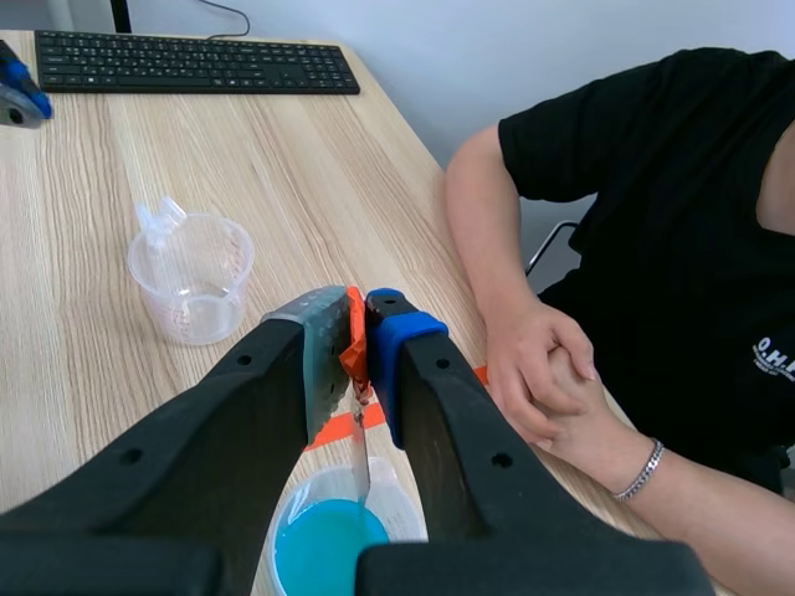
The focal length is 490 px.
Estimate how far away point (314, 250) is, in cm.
53.8
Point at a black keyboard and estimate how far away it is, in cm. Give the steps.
Position in the image: (78, 62)
Edge pixels: (37, 60), (351, 73)
Size in the image = √((351 - 37)² + (73 - 60)²) = 314 px
Actual size ≈ 41.1 cm
Distance from the camera = focal length × actual size / size in the image = 490 × 41.1 / 314 = 64.1 cm
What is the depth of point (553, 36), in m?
0.758
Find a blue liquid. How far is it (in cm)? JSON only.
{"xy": [318, 546], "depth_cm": 34.1}
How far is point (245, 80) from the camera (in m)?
0.682
